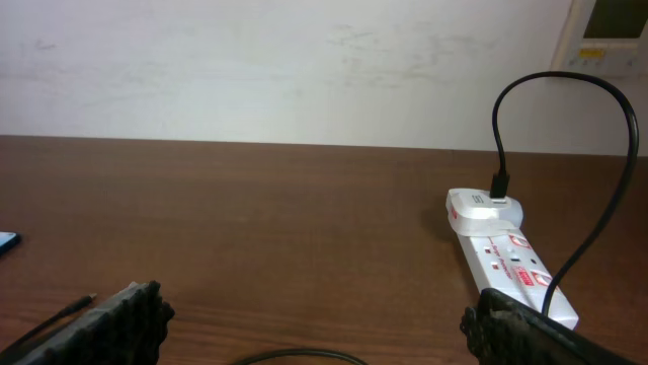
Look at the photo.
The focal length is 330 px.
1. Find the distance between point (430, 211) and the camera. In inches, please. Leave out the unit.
17
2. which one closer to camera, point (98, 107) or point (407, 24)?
point (407, 24)
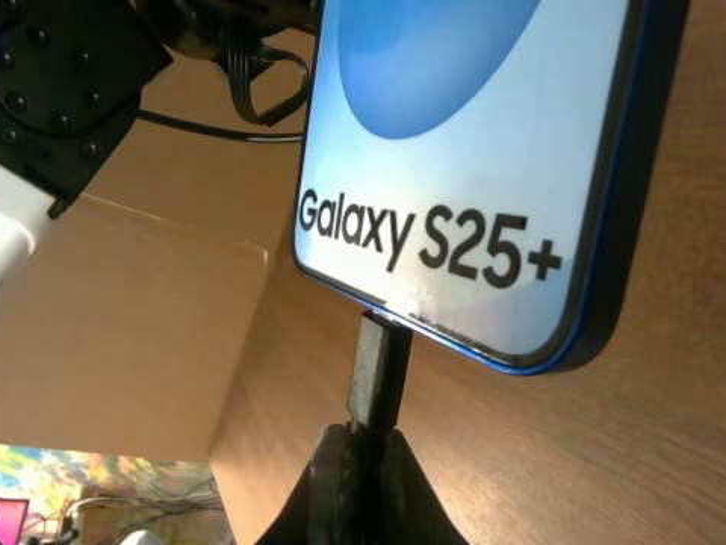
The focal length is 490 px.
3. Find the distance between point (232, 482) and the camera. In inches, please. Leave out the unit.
30
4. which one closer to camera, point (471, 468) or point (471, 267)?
point (471, 267)
